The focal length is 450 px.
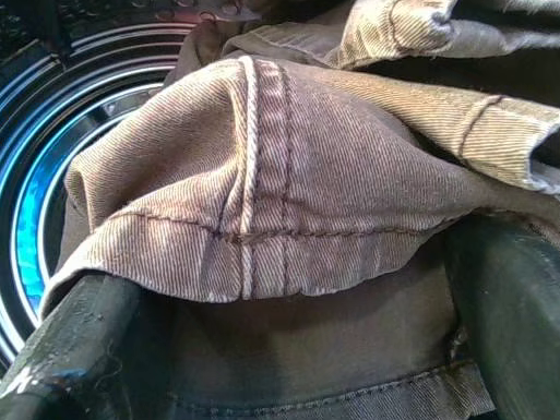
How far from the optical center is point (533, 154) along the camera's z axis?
0.076 m

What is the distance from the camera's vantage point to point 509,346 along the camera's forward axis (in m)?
0.072

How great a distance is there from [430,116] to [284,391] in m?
0.062

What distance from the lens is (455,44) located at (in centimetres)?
7.7

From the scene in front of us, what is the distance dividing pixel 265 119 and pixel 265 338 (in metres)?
0.047

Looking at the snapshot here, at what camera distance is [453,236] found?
0.090 metres

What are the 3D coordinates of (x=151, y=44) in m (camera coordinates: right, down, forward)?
(-0.170, -0.219, 0.571)

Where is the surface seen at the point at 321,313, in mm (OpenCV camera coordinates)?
(9, 21, 93)

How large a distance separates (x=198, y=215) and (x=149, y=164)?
0.064 feet

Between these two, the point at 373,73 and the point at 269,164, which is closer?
the point at 269,164

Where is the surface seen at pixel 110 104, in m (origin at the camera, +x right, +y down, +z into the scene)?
(-0.221, -0.139, 0.571)

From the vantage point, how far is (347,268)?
0.079 m

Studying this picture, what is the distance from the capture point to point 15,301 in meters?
0.510

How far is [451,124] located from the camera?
0.075m

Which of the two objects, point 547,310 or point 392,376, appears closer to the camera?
point 547,310

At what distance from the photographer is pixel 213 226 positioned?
0.228 feet

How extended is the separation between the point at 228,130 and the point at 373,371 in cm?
5.9

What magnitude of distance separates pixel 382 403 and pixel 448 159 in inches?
2.05

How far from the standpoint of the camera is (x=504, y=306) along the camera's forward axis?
7.2 cm

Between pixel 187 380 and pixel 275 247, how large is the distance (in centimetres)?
3.8

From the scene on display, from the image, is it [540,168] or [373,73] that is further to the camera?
[373,73]
